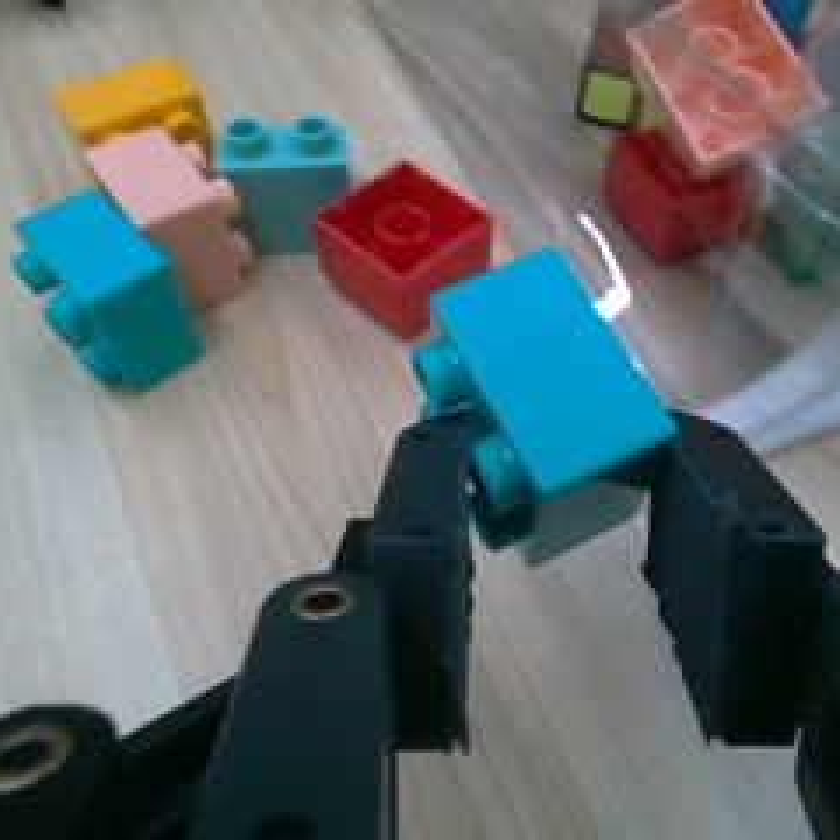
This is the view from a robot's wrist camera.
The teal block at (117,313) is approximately 2.7 cm in width.
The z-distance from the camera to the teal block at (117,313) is 15.6 cm.
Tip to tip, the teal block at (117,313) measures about 4.3 cm.
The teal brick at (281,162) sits 18.1 cm from the camera.
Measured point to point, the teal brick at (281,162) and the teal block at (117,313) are 5.4 cm apart.
